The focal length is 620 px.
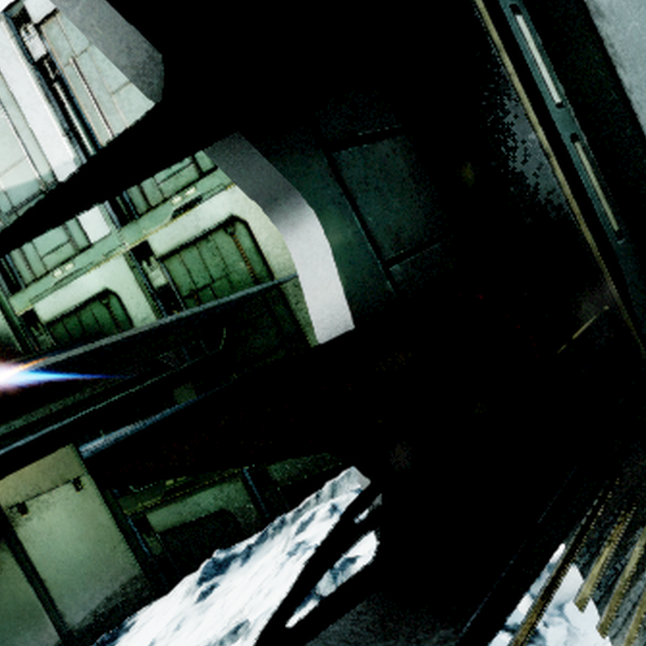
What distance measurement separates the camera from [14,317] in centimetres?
784

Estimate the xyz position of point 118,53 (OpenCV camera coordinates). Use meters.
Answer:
(-0.30, -0.42, 1.00)

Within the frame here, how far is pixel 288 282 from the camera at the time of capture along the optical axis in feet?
20.3

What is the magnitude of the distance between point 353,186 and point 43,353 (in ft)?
20.4

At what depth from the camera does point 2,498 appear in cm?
869

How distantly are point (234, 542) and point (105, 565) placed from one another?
6.23 feet

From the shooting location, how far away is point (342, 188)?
1.11 m

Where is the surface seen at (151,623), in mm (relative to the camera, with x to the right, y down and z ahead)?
(-1591, 2945, 6682)

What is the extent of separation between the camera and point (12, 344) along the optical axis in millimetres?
7959

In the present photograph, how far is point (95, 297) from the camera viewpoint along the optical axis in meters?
7.30

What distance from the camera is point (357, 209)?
112 centimetres

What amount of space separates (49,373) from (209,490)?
3607 mm

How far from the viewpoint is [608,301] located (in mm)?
1218

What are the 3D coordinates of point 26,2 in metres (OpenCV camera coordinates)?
(-2.86, -3.22, 6.70)

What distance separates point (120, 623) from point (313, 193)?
8595 millimetres

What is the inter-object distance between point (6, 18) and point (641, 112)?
7.19 meters

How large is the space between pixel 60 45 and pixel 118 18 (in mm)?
6586

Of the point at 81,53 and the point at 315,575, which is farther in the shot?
the point at 81,53

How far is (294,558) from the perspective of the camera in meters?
4.25
